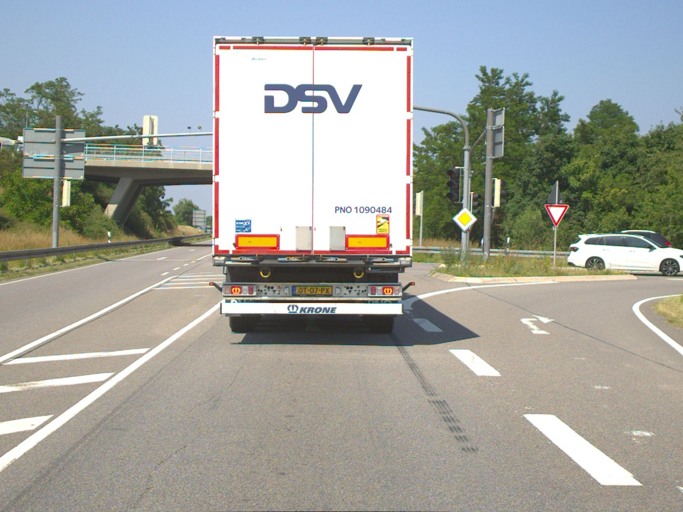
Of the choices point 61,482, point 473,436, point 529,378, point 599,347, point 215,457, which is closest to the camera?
point 61,482

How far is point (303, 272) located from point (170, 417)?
34.2 feet

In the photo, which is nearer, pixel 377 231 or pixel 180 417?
pixel 180 417

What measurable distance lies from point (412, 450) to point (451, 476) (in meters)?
1.02

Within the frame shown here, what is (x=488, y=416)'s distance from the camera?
1203cm

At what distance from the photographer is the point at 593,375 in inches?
617

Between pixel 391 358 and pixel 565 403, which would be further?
pixel 391 358

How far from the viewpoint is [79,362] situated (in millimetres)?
16286

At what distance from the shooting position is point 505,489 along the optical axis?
878 centimetres

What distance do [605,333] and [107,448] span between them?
13.4m

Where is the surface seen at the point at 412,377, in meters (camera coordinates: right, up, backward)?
(0.73, -1.25, -15.07)

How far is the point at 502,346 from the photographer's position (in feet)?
63.5

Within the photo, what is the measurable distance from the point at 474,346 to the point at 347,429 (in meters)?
8.33

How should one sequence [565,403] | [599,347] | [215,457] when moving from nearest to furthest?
1. [215,457]
2. [565,403]
3. [599,347]

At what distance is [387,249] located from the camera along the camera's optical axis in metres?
18.5

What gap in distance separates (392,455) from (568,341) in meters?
10.5

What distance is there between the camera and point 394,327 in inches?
836

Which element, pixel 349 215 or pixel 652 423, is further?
pixel 349 215

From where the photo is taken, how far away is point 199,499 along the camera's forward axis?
8.20m

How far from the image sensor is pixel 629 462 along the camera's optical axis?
32.3ft

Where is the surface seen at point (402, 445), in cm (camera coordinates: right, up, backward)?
(43, -133, -1034)

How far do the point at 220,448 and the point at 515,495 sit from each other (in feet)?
8.07

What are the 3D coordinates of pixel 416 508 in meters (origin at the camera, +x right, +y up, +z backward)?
(0.42, -1.39, -8.10)
